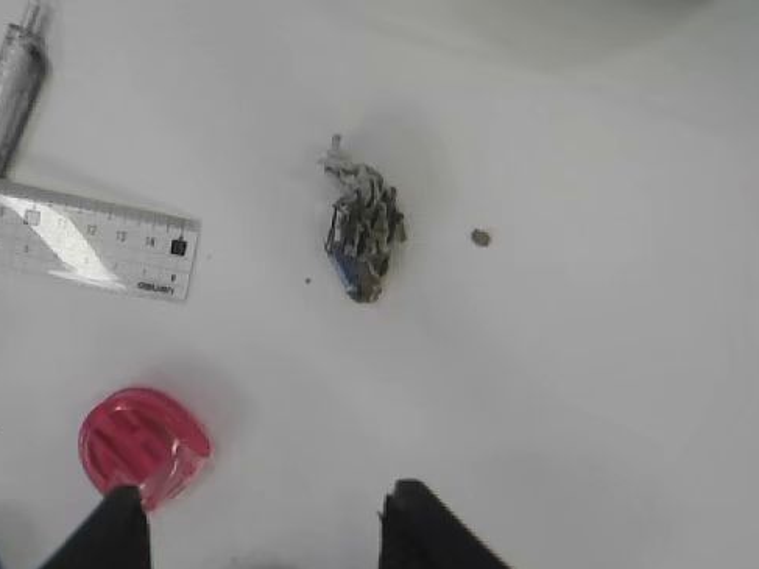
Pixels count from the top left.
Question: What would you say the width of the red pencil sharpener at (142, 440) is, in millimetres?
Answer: Roughly 39 millimetres

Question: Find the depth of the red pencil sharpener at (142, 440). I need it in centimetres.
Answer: Roughly 25.8 centimetres

